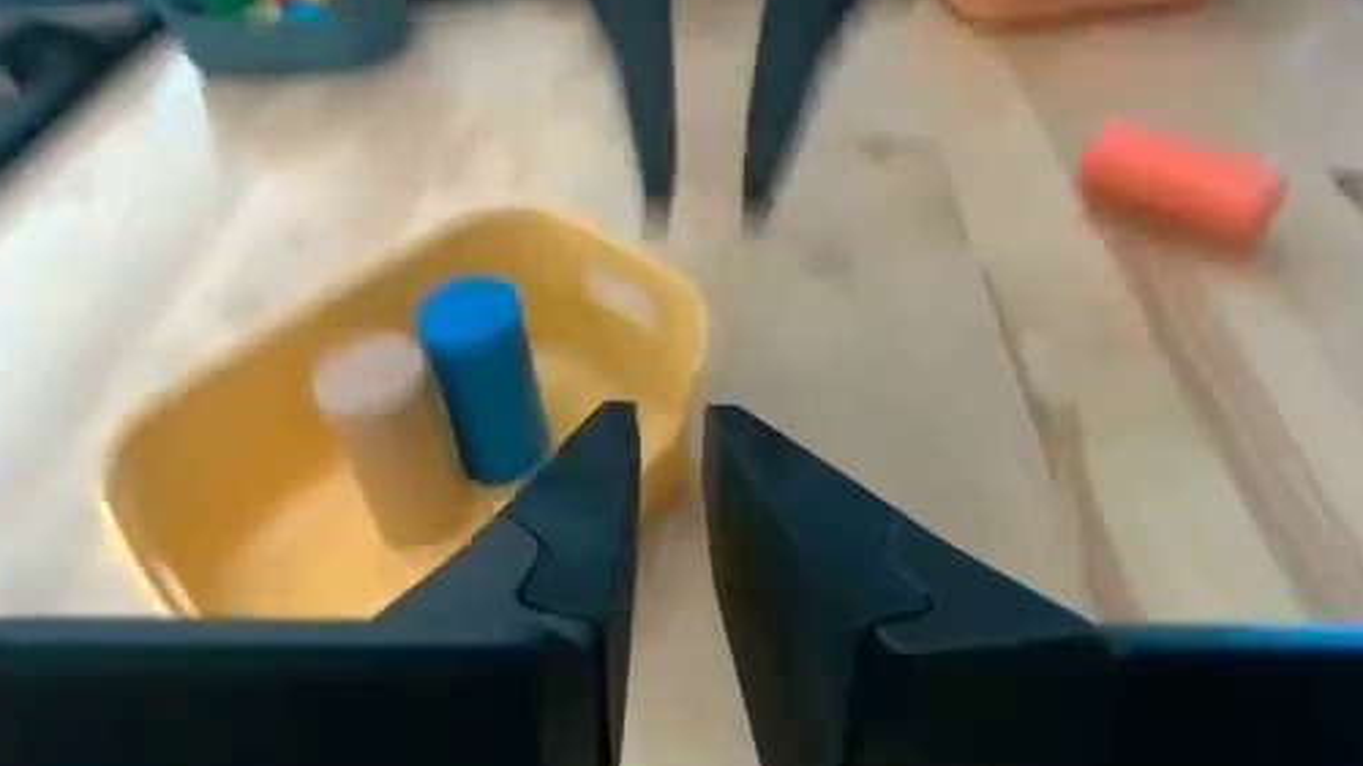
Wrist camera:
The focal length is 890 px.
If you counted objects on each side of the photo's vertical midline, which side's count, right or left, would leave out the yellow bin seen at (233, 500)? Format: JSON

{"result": "right"}

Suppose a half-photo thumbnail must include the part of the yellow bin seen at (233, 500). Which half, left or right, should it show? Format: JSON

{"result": "left"}

